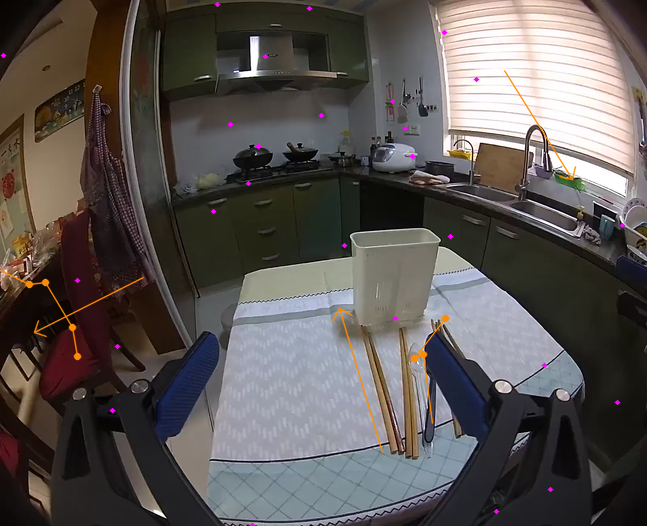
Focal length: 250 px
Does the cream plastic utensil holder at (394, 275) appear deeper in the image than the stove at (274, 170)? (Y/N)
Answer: N
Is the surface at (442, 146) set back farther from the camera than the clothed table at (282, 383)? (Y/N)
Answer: Y
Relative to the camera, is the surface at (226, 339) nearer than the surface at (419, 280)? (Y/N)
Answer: N
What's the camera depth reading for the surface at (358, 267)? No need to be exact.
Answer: 39 cm
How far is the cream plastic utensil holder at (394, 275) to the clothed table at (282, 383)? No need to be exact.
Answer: 24 cm
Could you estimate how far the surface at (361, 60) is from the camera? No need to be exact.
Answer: 167 cm
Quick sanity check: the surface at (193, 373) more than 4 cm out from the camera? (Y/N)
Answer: Y
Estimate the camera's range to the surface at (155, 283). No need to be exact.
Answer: 106 cm
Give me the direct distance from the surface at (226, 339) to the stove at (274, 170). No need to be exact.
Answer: 136 cm
